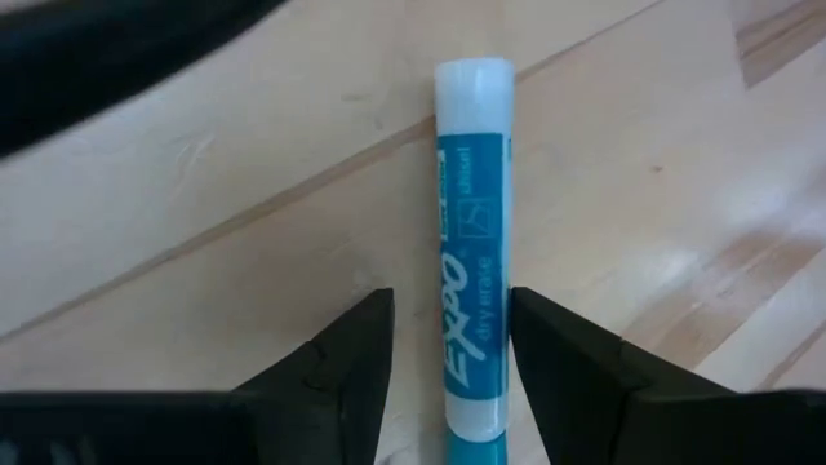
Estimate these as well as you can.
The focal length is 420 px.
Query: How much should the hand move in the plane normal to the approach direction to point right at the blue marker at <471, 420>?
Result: 0.002 meters right; 0.015 meters down
